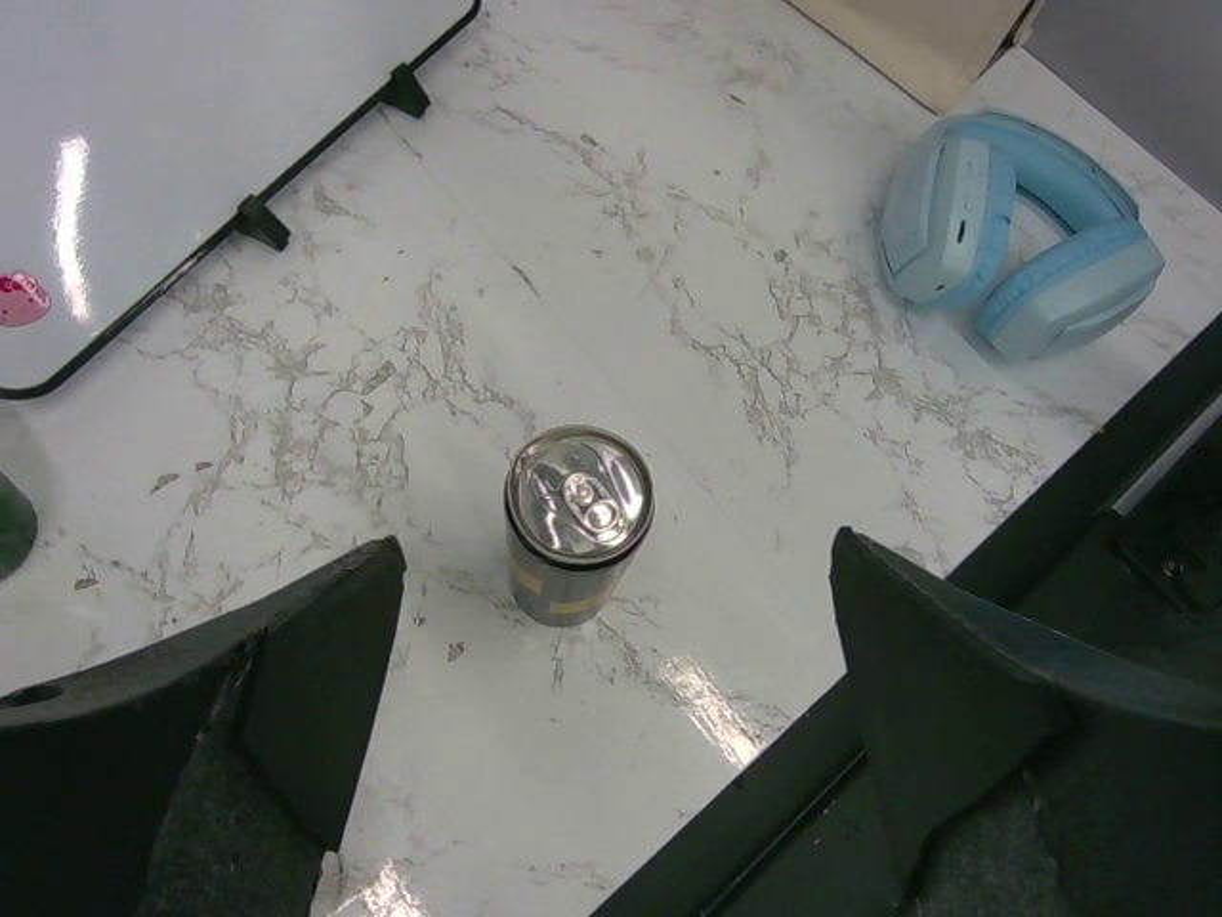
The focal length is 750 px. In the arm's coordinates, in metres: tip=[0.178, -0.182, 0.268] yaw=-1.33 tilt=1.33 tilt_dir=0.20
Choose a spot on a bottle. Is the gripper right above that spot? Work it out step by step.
Bottle: at (20, 520)
Going straight down, the gripper lands at: (552, 715)
Offset right in the image ≈ -0.266 m
Offset up in the image ≈ 0.085 m
Image right, in the arm's axes = (cos(yaw), sin(yaw)) = (cos(-1.33), sin(-1.33)) = (0.238, -0.971)
Image up, in the arm's axes = (-sin(yaw), cos(yaw)) = (0.971, 0.238)
Move = offset right · image right + offset up · image up = -0.266 · (0.238, -0.971) + 0.085 · (0.971, 0.238) = (0.019, 0.279) m
Target = tip + move = (0.178, -0.182) + (0.019, 0.279) = (0.197, 0.097) m
Distance to move = √(0.019² + 0.279²) = 0.280 m
Lined up (within 0.02 m)? 0.280 ≥ 0.02, so no
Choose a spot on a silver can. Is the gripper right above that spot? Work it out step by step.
Silver can: at (579, 486)
Going straight down, the gripper lands at: (552, 715)
Offset right in the image ≈ 0.001 m
Offset up in the image ≈ 0.063 m
Image right, in the arm's axes = (cos(yaw), sin(yaw)) = (cos(-1.33), sin(-1.33)) = (0.238, -0.971)
Image up, in the arm's axes = (-sin(yaw), cos(yaw)) = (0.971, 0.238)
Move = offset right · image right + offset up · image up = 0.001 · (0.238, -0.971) + 0.063 · (0.971, 0.238) = (0.061, 0.014) m
Target = tip + move = (0.178, -0.182) + (0.061, 0.014) = (0.239, -0.168) m
Distance to move = √(0.061² + 0.014²) = 0.063 m
Lined up (within 0.02 m)? 0.063 ≥ 0.02, so no
